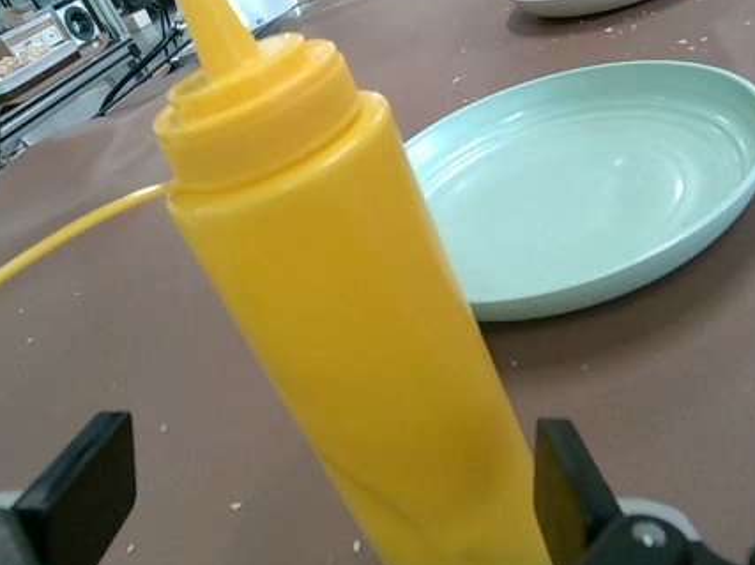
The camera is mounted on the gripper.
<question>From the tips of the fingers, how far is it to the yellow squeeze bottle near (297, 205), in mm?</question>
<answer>81</answer>
